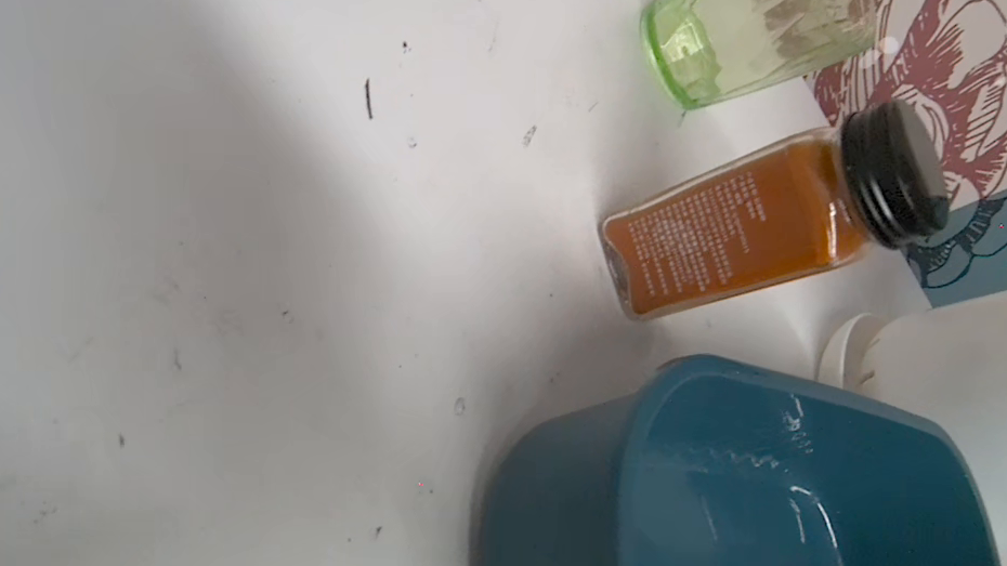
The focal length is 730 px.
- Looking at the orange spice bottle, how wide is it? Tell me briefly.
- Somewhere near 1.6in.
- Checking: how far is the orange spice bottle from my camera right now? Tell me briefly.
- Close to 9.4in.
